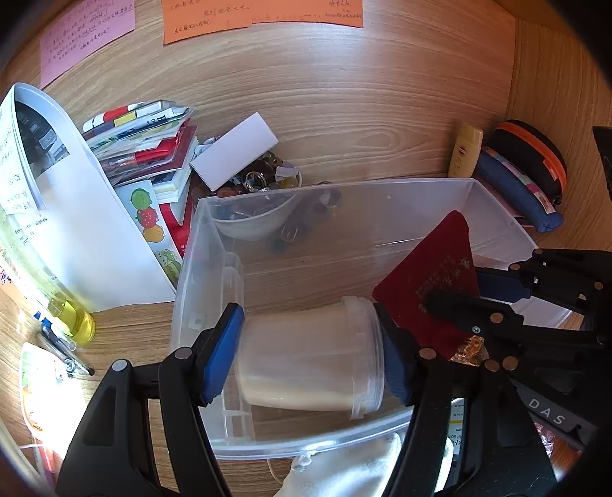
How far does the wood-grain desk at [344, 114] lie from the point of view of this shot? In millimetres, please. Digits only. 243
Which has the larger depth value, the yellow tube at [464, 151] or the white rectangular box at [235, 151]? yellow tube
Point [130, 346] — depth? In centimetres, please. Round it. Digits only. 15
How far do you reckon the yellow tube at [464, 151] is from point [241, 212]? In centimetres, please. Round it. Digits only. 32
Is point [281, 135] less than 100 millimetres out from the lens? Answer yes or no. no
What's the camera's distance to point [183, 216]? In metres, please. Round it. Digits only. 0.17
